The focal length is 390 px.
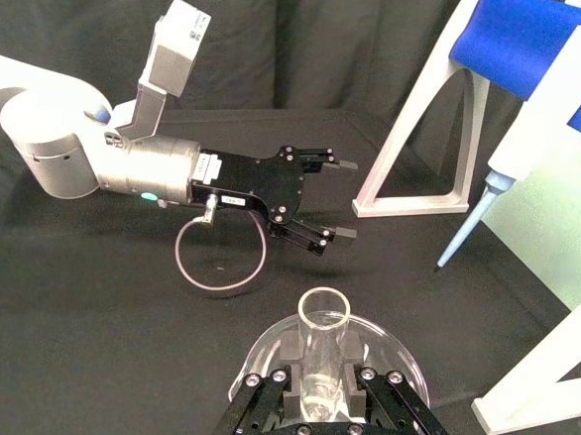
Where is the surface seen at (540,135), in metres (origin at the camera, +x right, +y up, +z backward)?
(0.175, 0.058, -0.272)

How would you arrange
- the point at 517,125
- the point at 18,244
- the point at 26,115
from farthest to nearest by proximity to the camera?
the point at 18,244 > the point at 26,115 > the point at 517,125

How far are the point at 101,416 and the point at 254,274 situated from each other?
0.555 feet

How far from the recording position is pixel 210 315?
1.214 ft

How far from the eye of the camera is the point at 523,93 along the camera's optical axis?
31.6 cm

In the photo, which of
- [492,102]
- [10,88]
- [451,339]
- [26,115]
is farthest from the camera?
[492,102]

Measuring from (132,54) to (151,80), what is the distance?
1.599 ft

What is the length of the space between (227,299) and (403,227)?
10.00 inches

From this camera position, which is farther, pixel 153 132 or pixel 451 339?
pixel 451 339

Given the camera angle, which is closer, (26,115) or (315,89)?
(26,115)

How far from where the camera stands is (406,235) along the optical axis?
50.0 cm

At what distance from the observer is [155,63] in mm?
234

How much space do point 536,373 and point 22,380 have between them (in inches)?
15.22

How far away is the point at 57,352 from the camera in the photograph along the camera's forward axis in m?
0.32

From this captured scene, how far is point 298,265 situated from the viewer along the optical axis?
0.44 m

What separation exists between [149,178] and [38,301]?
0.541ft

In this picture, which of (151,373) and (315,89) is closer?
(151,373)

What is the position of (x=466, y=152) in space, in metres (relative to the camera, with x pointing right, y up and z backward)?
(0.223, 0.083, -0.494)

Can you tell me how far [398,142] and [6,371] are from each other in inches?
17.18

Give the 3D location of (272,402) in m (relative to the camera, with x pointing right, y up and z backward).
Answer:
(-0.006, -0.058, -0.120)

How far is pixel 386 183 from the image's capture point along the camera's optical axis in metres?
0.59

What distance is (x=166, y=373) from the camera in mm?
320

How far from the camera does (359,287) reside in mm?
421
